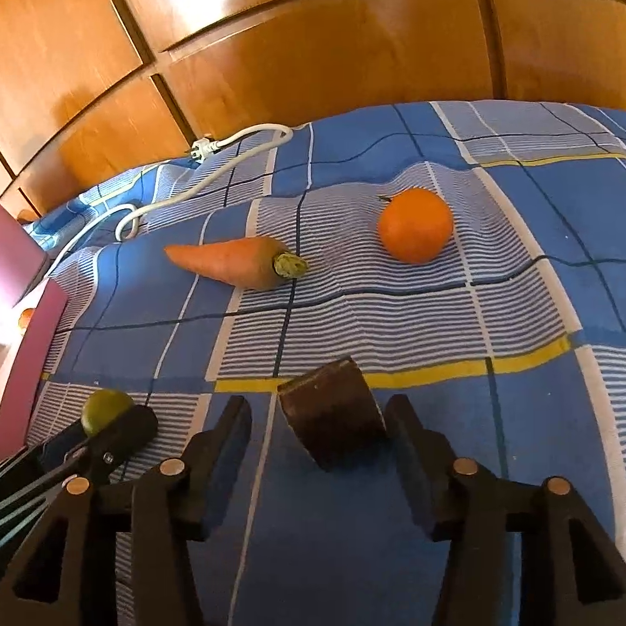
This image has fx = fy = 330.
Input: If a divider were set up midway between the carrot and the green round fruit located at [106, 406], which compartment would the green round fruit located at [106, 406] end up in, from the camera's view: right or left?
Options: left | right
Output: left
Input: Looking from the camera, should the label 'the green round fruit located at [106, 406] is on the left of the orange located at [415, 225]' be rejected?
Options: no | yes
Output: no
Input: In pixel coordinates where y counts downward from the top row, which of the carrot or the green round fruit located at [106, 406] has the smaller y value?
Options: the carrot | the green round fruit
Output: the carrot
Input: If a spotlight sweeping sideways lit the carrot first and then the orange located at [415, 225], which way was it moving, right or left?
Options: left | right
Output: right
